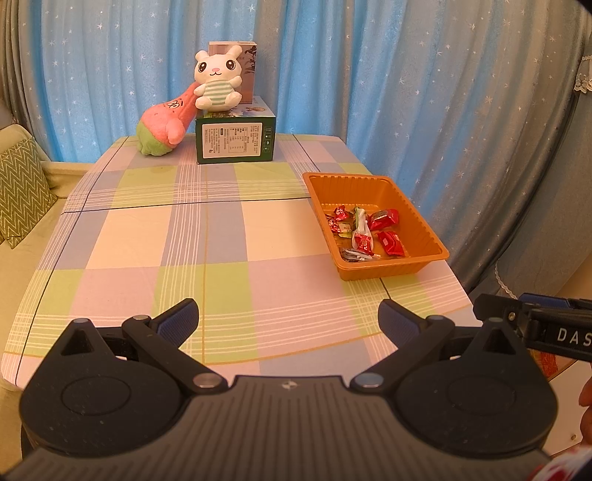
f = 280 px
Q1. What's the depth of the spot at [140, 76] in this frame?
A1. 836 millimetres

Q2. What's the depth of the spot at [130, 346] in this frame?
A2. 81 millimetres

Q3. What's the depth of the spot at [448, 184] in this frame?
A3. 1112 millimetres

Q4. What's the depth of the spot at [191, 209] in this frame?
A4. 549 millimetres

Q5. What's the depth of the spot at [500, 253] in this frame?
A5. 1178 millimetres

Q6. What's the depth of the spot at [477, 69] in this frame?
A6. 732 millimetres

